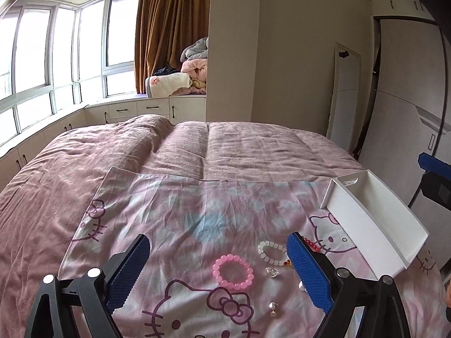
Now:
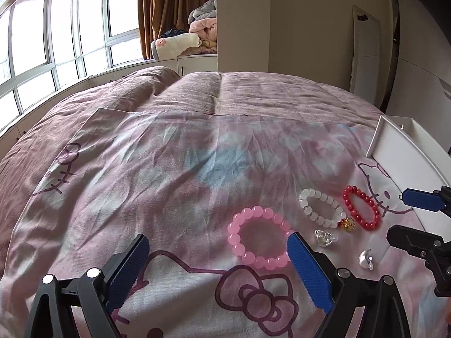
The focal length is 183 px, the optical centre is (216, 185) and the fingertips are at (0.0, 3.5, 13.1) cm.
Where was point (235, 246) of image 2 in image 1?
[217, 277]
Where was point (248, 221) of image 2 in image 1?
[224, 262]
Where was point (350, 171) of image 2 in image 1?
[300, 225]
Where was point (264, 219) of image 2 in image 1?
[234, 262]
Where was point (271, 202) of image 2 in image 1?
[238, 251]
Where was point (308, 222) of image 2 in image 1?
[263, 262]
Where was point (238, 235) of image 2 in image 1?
[218, 271]
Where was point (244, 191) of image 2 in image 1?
[222, 245]
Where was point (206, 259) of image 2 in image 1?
[201, 284]
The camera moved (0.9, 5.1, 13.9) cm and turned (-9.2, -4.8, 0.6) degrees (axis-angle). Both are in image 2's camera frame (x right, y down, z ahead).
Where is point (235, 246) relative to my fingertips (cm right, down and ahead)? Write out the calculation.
Match in image 1: (217, 277)
Lens distortion: small
Corrected for the turn = (217, 277) rotated by (9.2, 4.8, -0.6) degrees = (233, 243)
Parallax in y = 243 − 246 = -3 px, too small to triangulate
Depth by eye ≈ 16.5 cm
Right of the camera ≈ 1.8 cm
Down from the camera ≈ 5.8 cm
From the fingertips = (right, down, depth) − fingertips = (1.8, 5.8, 16.5) − (0.0, 3.5, 13.1) = (1.8, 2.3, 3.4) cm
Would closing now pinch that exact spot? no
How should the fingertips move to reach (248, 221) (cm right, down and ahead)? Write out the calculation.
Match in image 1: (224, 262)
Lens distortion: small
Corrected for the turn = (224, 262) rotated by (9.2, 4.8, -0.6) degrees = (239, 230)
Parallax in x = 239 − 248 = -9 px, too small to triangulate
Depth by eye ≈ 18.5 cm
Right of the camera = (x − centre x) × depth / focal length = (248 − 216) × 18.5 / 183 = 3.2 cm
Down from the camera = (y − centre y) × depth / focal length = (221 − 185) × 18.5 / 183 = 3.6 cm
From the fingertips = (right, down, depth) − fingertips = (3.2, 3.6, 18.5) − (0.0, 3.5, 13.1) = (3.2, 0.1, 5.4) cm
Would closing now pinch that exact spot? no
